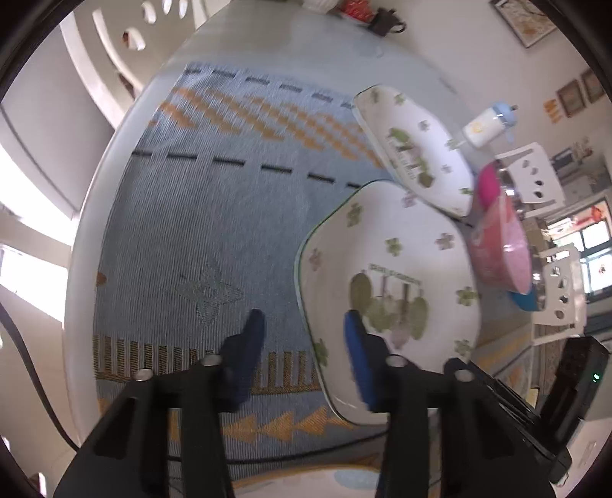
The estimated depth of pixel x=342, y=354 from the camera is 145 millimeters.
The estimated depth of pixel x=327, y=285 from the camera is 155 millimeters.
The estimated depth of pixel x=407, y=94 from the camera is 337 millimeters.
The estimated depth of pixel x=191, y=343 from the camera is 131 millimeters.
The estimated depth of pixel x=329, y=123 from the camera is 226 millimeters.
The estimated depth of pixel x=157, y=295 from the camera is 130 millimeters.
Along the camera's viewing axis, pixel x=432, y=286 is 204 millimeters out.
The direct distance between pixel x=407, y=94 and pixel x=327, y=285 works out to 414 millimeters.
